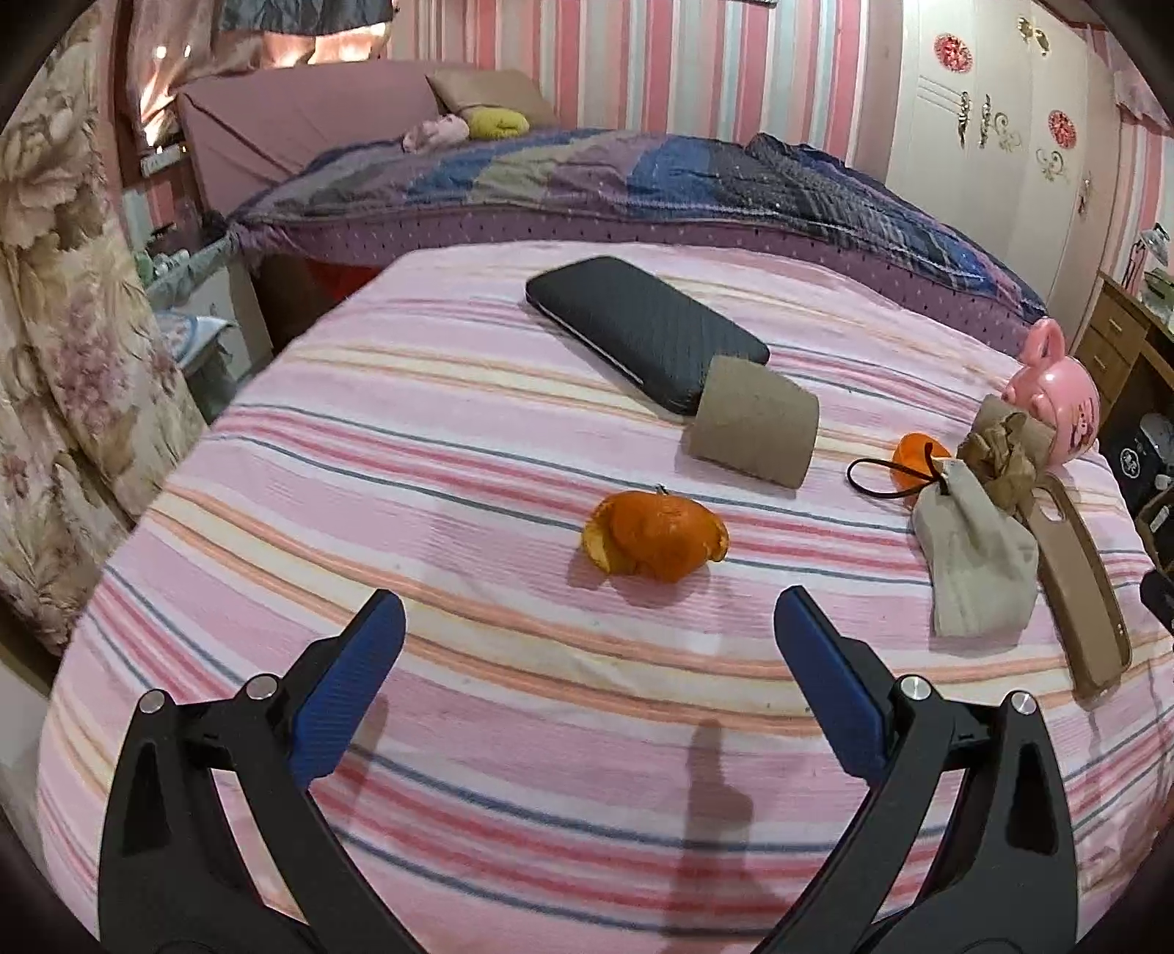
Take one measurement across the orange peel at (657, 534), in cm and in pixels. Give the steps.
Physical size ≈ 5.2 cm
Endpoints: (585, 524), (729, 545)
Apparent size = sqrt((729 - 585)^2 + (545 - 524)^2) = 146 px
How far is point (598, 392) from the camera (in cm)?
22.9
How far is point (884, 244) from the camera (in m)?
0.611
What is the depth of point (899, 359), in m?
0.259
